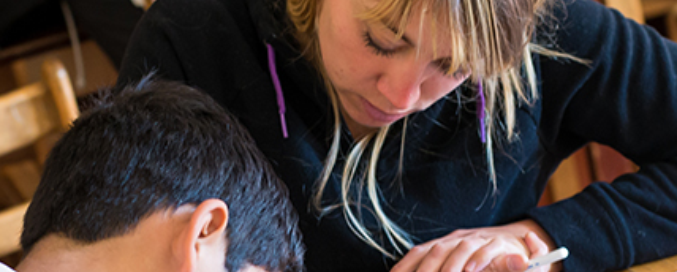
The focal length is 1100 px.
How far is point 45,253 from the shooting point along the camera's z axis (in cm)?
77

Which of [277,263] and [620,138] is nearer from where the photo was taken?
[277,263]

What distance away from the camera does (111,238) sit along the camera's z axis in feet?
2.47

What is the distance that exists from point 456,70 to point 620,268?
0.28 metres

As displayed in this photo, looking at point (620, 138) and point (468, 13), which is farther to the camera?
point (620, 138)

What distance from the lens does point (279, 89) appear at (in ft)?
3.72

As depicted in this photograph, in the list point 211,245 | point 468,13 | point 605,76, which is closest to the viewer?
point 211,245

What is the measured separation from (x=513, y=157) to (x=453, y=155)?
0.08m

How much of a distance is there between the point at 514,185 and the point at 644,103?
18cm

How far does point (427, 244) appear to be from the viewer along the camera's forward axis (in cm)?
110

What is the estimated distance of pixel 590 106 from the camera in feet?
4.02

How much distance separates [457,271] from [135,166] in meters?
0.37

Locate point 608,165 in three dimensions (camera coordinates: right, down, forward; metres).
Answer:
(0.77, 0.08, 3.11)

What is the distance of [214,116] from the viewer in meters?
0.86

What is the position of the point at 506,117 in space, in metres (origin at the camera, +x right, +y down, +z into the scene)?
(0.18, -0.02, 1.19)

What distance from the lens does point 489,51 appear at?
0.97 m

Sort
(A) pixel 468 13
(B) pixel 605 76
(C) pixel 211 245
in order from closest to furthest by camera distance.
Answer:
(C) pixel 211 245 < (A) pixel 468 13 < (B) pixel 605 76

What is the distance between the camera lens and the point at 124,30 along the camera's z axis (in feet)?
6.87

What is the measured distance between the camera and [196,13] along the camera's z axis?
1.16 meters

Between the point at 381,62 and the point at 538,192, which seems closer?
the point at 381,62

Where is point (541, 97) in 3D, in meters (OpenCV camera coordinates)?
(0.23, -0.04, 1.23)

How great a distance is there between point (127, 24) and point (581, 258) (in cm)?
124

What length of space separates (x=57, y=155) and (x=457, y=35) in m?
0.34
